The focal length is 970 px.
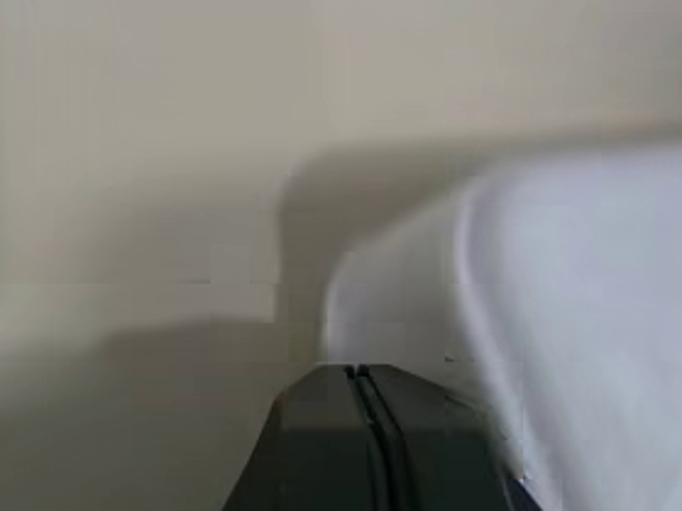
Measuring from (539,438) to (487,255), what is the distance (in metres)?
0.02

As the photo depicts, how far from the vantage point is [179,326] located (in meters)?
0.10

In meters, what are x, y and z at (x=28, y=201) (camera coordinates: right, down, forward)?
(-0.031, -0.005, 0.096)

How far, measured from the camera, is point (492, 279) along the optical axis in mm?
92

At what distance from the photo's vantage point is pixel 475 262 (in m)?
0.09

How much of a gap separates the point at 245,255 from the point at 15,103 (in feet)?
0.10

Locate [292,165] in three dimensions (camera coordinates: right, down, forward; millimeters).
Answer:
(-6, -11, 116)

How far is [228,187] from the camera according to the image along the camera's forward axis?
110 mm

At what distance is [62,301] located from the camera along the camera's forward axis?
0.09 metres

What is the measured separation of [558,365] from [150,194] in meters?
0.05

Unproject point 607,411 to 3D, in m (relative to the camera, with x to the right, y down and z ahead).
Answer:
(0.025, 0.015, 0.093)

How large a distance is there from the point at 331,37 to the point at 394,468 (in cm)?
7.2

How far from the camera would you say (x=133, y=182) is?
0.10 meters

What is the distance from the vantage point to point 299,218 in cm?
11.4

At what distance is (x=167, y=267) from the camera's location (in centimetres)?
10.2

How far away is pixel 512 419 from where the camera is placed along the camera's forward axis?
86 millimetres
